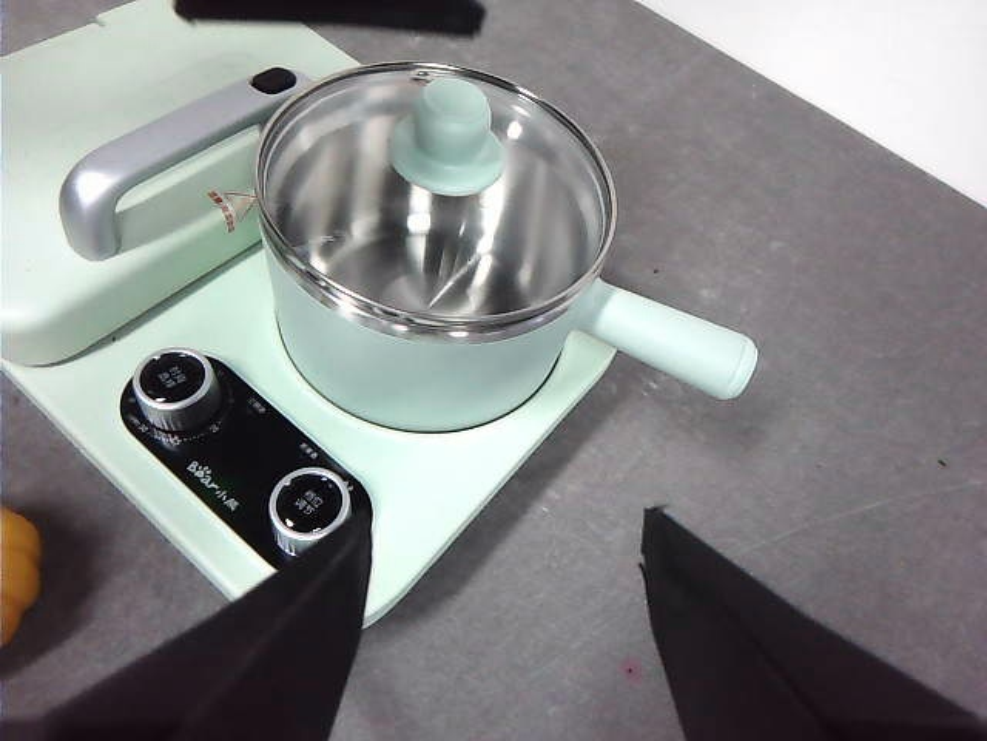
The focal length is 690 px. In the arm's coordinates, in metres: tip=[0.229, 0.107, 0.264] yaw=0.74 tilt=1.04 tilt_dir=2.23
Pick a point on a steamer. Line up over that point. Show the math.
Steamer: at (418, 355)
Going straight down, the gripper lands: below the image
Gap right in the image ≈ -0.021 m
Gap up in the image ≈ 0.125 m
Image right, in the arm's axes = (cos(yaw), sin(yaw)) = (cos(0.74), sin(0.74)) = (0.738, 0.674)
Image up, in the arm's axes = (-sin(yaw), cos(yaw)) = (-0.674, 0.738)
Move = gap right × image right + gap up × image up = -0.021 × (0.738, 0.674) + 0.125 × (-0.674, 0.738) = (-0.100, 0.078) m
Goal = tip + move = (0.229, 0.107) + (-0.100, 0.078) = (0.129, 0.185) m
Distance to move = √((-0.100)² + 0.078²) = 0.127 m
Lined up to begin with (within 0.02 m)? 0.127 ≥ 0.02, so no
